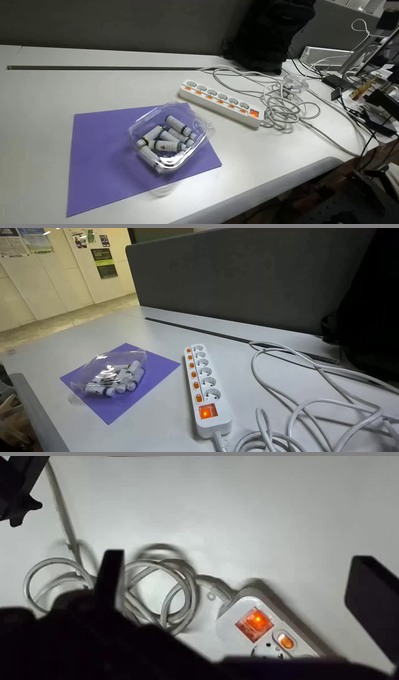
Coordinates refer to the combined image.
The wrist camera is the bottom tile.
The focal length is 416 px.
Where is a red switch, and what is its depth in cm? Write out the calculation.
Position in the image: (254, 623)
Endpoints: (244, 635), (265, 614)
Size in pixels = √((265 − 244)² + (635 − 614)²) = 30 px
Actual size ≈ 3.8 cm
Distance from the camera = focal length × actual size / size in pixels = 416 × 3.8 / 30 = 52.7 cm
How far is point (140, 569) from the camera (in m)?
0.577
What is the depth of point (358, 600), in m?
0.153
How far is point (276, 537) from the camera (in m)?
0.527
